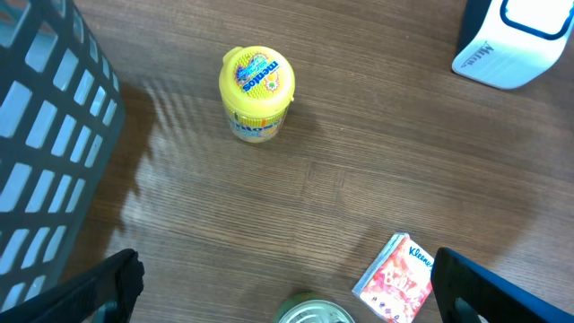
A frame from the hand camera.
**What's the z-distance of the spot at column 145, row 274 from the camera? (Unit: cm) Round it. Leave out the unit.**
26

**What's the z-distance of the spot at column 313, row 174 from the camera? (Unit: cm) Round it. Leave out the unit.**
30

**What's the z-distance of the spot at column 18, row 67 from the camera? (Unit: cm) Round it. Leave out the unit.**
13

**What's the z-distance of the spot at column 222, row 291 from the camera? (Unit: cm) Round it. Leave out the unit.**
26

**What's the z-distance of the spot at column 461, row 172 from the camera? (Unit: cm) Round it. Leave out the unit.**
32

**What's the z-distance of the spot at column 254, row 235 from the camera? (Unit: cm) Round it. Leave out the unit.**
28

